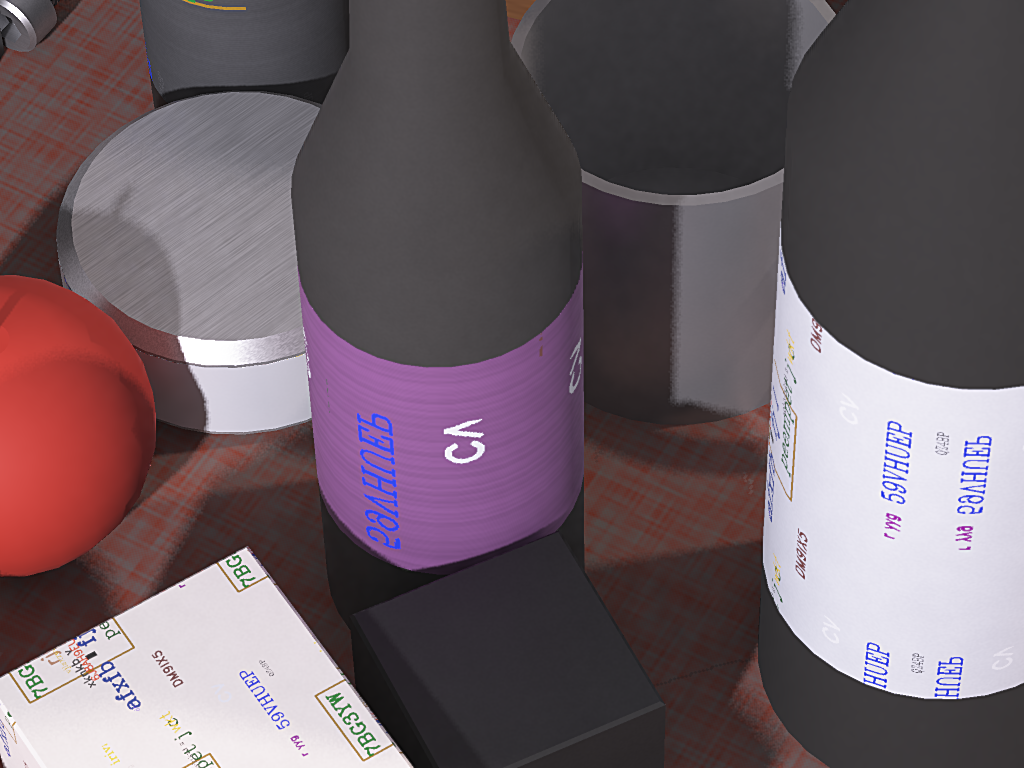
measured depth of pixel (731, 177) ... 100.4 cm.
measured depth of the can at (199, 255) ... 95.2 cm.
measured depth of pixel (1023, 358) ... 77.3 cm.
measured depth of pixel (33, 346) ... 90.1 cm.
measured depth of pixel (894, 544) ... 82.6 cm.
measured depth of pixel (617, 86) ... 97.8 cm.
